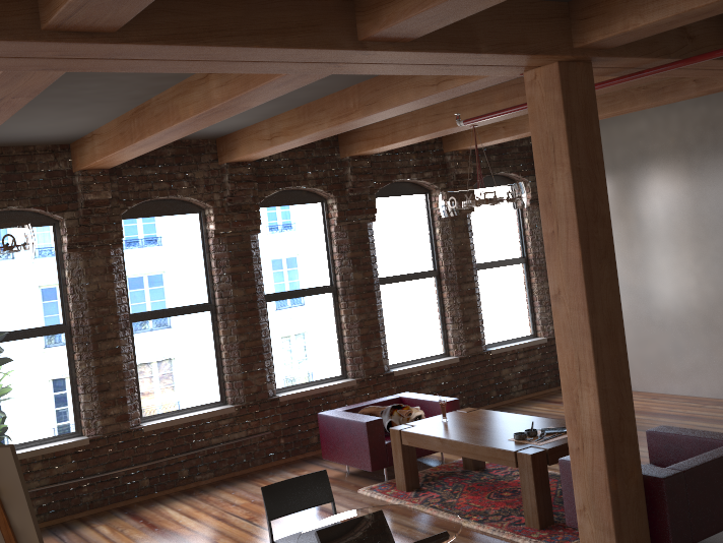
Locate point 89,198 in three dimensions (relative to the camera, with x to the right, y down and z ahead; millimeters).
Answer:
(-2480, -665, 8217)

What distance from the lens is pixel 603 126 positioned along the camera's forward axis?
35.6 feet

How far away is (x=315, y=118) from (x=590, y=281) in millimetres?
3120

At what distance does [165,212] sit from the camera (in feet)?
29.5

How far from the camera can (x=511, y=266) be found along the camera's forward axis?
11.5 metres

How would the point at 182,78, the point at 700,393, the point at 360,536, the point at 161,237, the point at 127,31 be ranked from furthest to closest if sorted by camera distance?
the point at 700,393 > the point at 161,237 > the point at 182,78 > the point at 360,536 > the point at 127,31

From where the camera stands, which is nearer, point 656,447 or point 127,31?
point 127,31

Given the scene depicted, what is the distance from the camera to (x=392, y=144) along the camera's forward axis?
29.9ft

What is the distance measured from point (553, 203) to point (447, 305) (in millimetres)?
5569

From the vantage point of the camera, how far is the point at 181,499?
8482mm

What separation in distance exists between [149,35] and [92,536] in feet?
17.3

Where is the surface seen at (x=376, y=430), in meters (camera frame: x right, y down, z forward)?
(0.13, 1.41, 8.07)

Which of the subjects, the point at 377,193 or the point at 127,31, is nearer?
the point at 127,31

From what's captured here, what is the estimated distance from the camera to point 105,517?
8.21m

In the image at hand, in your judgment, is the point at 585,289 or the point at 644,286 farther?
the point at 644,286

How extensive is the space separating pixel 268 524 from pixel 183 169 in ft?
16.4

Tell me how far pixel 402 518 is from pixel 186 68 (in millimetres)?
2301

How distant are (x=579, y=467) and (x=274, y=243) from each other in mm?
5058

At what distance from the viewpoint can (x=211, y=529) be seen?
7.45m

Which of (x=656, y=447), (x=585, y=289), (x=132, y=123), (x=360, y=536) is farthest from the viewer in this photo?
(x=132, y=123)

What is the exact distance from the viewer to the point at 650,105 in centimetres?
824

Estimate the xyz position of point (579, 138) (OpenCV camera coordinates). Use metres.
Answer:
(1.27, -0.78, 5.21)

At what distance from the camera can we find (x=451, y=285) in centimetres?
1081
